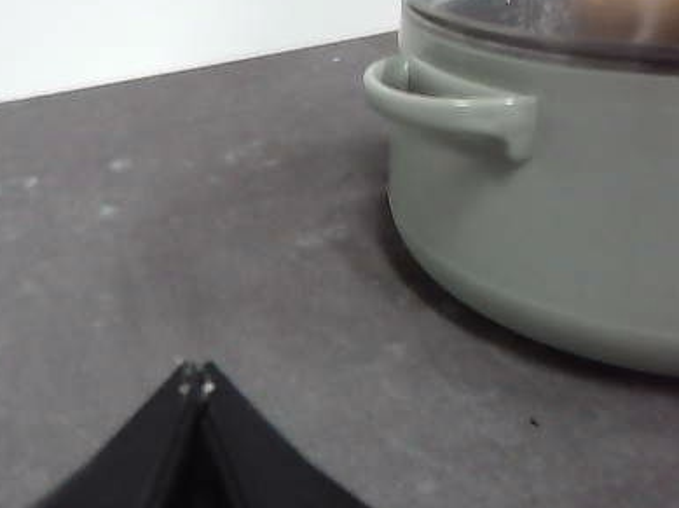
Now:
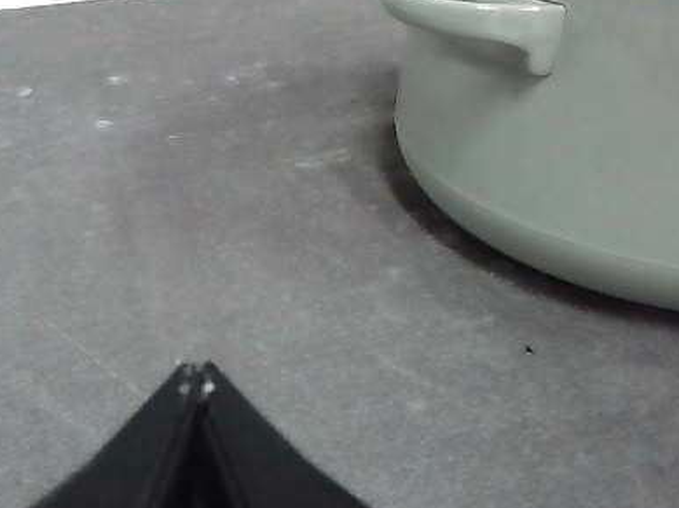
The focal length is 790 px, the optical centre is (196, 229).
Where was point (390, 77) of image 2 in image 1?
[383, 150]
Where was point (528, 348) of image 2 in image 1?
[532, 421]
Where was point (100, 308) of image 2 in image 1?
[112, 400]
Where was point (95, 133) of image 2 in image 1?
[99, 221]
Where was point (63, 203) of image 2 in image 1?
[72, 294]
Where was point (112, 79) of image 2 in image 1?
[115, 165]
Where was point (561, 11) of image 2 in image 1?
[534, 102]
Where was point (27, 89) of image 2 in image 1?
[33, 180]
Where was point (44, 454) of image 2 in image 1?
out of view
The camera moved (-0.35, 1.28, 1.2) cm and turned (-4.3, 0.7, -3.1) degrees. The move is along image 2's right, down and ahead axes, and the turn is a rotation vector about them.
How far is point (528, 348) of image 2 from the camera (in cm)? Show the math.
In image 1: (532, 421)
Lens distortion: small
Without the rotation = (532, 421) rotated by (4.3, -0.7, 3.1) degrees = (506, 376)
Parallax in y = 376 − 348 = 28 px
Pixels from centre = 376 − 229 = 147 px
Depth = (focal length × move down − pixels from centre × move ahead) / parallax = (790 × 1.28 − 147 × 1.2) / 28 = (1011.2 − 176.4) / 28 = 834.8 / 28 = 29.8 cm
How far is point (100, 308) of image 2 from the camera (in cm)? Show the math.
In image 1: (112, 400)
Lens distortion: small
Without the rotation = (112, 400) rotated by (4.3, -0.7, 3.1) degrees = (96, 334)
Parallax in y = 334 − 308 = 26 px
Pixels from centre = 334 − 229 = 105 px
Depth = (focal length × move down − pixels from centre × move ahead) / parallax = (790 × 1.28 − 105 × 1.2) / 26 = (1011.2 − 126) / 26 = 885.2 / 26 = 34.0 cm
